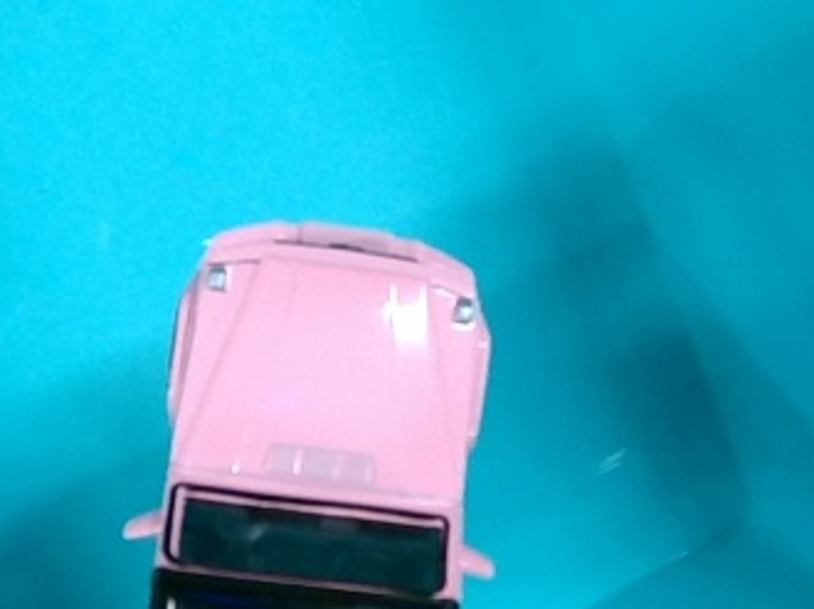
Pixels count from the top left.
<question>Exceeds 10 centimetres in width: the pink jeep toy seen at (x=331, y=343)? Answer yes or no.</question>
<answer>no</answer>
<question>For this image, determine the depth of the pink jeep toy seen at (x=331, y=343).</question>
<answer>14.7 centimetres</answer>
